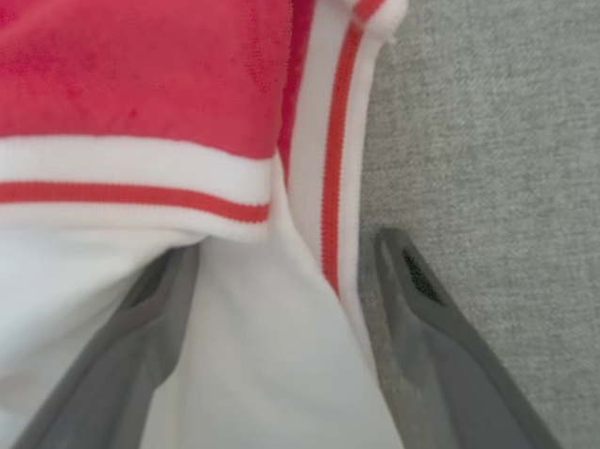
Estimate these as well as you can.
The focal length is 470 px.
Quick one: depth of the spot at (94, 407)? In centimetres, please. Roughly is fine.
6 centimetres
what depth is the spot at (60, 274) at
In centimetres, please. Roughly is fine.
9 centimetres
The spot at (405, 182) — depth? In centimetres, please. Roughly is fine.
10 centimetres
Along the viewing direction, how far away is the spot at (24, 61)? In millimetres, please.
81 millimetres
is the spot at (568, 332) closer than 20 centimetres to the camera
yes
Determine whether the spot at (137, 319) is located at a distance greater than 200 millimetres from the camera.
no
